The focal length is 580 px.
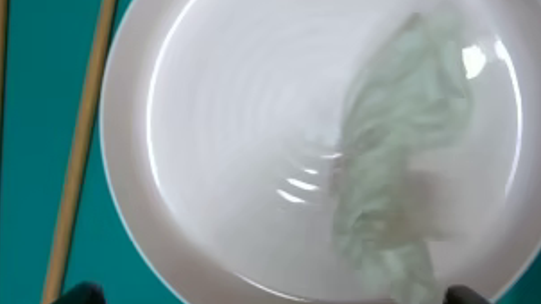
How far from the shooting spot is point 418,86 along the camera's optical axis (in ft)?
0.753

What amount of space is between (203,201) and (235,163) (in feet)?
0.069

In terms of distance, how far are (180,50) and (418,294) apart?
13.7 cm

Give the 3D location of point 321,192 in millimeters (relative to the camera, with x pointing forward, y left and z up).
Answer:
(242, -21, -16)

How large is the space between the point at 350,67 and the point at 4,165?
16.9 cm

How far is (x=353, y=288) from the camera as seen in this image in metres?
0.238

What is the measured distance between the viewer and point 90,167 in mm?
267

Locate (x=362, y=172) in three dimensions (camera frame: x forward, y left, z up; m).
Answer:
(0.237, -0.037, -0.008)

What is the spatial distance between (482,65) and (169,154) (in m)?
0.133

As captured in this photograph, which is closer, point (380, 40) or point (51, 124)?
point (380, 40)

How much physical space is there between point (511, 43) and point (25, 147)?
0.714 feet

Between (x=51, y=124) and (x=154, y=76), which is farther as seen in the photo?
(x=51, y=124)

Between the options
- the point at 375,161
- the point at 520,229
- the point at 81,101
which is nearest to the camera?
the point at 520,229

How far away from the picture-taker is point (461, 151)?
0.227 metres

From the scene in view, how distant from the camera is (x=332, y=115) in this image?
0.239 meters

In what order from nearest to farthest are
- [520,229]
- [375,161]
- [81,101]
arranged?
[520,229], [375,161], [81,101]

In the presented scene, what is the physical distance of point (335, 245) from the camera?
241mm

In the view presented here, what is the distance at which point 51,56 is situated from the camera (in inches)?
10.63

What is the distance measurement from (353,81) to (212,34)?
63 millimetres

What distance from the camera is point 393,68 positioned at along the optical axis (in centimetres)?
23.1

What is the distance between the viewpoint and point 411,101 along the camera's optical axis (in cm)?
23.1

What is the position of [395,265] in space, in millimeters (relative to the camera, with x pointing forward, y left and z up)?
(232, -49, -44)

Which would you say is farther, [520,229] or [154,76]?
[154,76]
